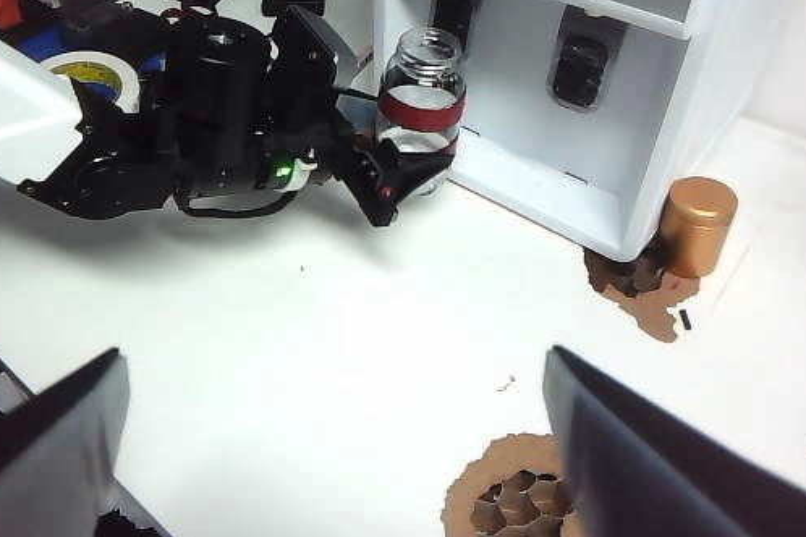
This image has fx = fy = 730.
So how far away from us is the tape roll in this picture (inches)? 29.0
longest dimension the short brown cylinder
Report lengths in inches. 3.1
